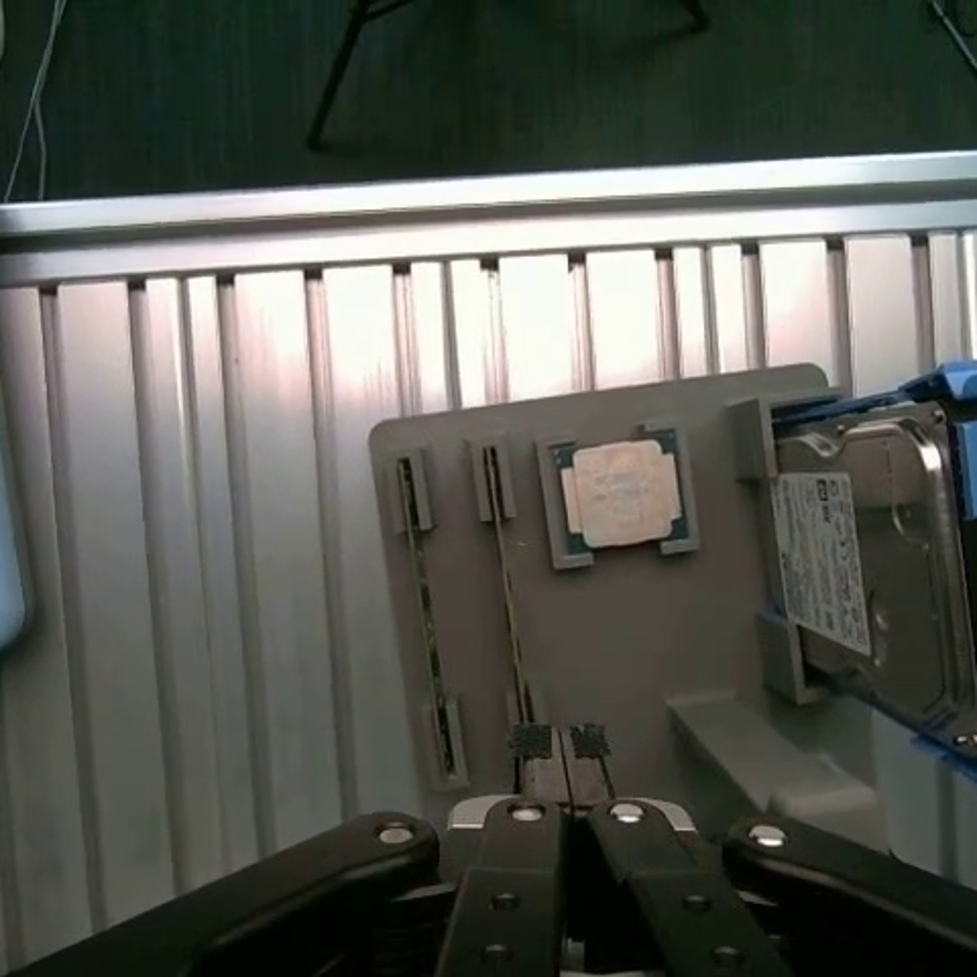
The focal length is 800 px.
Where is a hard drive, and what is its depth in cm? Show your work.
Pixel: (902, 548)
Edges: (896, 403), (920, 733)
Span in the image = √((920 − 896)² + (733 − 403)²) = 331 px
Actual span ≈ 10.1 cm
Distance from the camera = focal length × actual span / span in the image = 800 × 10.1 / 331 = 24.4 cm
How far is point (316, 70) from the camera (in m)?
1.177
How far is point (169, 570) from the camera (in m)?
0.362
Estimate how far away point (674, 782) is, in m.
0.360
